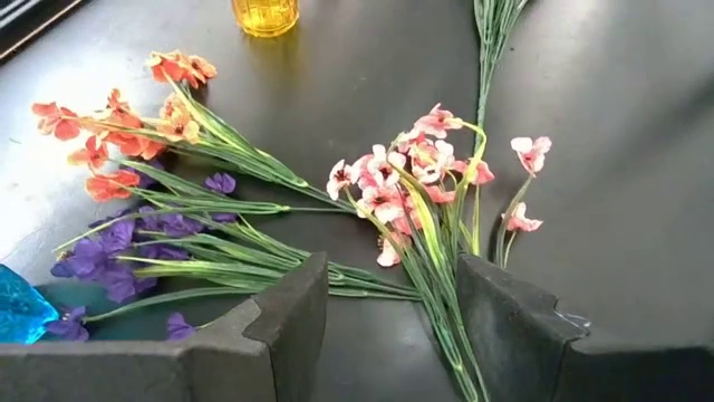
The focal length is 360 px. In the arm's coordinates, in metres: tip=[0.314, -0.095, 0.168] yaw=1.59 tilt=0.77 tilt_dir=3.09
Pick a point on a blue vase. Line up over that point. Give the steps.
Blue vase: pixel (28, 310)
Going straight down, the gripper lands at: (360, 326)
Gap right in the image: about -0.223 m
Gap up in the image: about 0.006 m
Image right, in the arm's axes = (cos(yaw), sin(yaw)) = (cos(1.59), sin(1.59)) = (-0.019, 1.000)
Image up, in the arm's axes = (-sin(yaw), cos(yaw)) = (-1.000, -0.019)
Move = gap right * image right + gap up * image up = -0.223 * (-0.019, 1.000) + 0.006 * (-1.000, -0.019) = (-0.002, -0.223) m
Target = tip + move = (0.314, -0.095) + (-0.002, -0.223) = (0.312, -0.318) m
Distance to move = sqrt((-0.002)^2 + (-0.223)^2) = 0.223 m
Lined up before the move (within 0.02 m)? 0.223 >= 0.02, so no
